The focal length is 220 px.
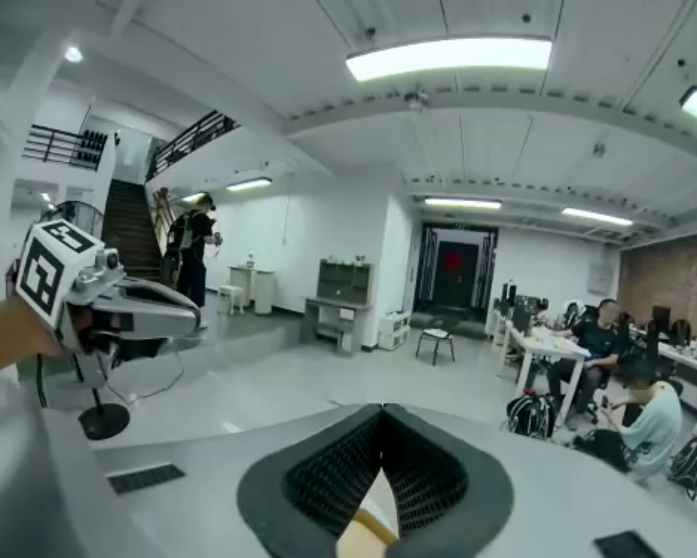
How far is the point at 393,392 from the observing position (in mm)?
2264

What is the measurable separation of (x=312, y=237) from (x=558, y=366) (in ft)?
13.09

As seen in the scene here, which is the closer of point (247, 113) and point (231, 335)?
point (247, 113)

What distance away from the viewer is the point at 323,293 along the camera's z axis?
376.5 cm

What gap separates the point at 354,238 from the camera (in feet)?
11.72

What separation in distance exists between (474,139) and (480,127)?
0.25 m

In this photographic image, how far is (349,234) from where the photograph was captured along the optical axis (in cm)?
361.6

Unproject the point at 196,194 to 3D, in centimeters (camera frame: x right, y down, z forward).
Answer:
(-393.1, -219.0, 524.5)

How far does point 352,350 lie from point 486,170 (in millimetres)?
3391

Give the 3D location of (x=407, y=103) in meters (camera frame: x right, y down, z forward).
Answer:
(0.414, -1.367, 1.473)

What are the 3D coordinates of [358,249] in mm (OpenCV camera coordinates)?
(158, -469, 3532)

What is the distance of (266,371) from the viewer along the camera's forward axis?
8.207 ft

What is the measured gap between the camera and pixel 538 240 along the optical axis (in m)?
4.02

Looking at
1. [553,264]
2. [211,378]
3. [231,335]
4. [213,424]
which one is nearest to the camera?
[213,424]

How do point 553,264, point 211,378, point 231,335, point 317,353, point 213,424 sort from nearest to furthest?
1. point 213,424
2. point 211,378
3. point 231,335
4. point 317,353
5. point 553,264

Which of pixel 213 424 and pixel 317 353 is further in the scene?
pixel 317 353

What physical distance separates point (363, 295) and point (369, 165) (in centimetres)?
210.1

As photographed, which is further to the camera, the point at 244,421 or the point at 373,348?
the point at 373,348

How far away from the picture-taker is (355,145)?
2.97 meters

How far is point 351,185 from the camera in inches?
143.61

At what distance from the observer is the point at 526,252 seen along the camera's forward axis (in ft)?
13.70

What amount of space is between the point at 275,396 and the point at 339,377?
2.667ft

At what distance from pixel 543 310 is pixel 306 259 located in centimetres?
406.0
